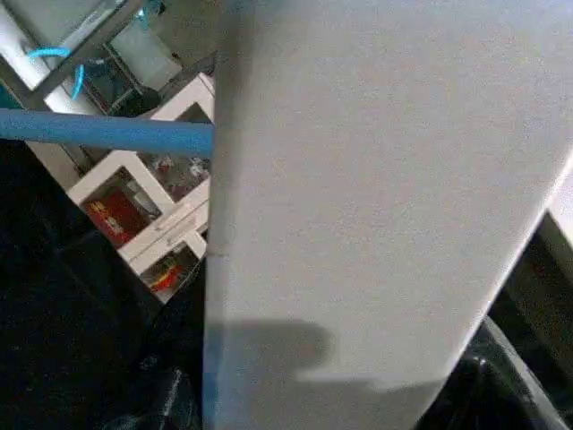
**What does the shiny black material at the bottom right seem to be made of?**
thin plastic, like a bin bag

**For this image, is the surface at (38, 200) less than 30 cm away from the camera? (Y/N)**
N

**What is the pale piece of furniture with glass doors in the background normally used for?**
storing and displaying things

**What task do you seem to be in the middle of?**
I seem to be handling or working close to a large, flat, pale panel, though the exact task isn't clear.

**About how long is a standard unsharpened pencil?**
about 19 centimetres

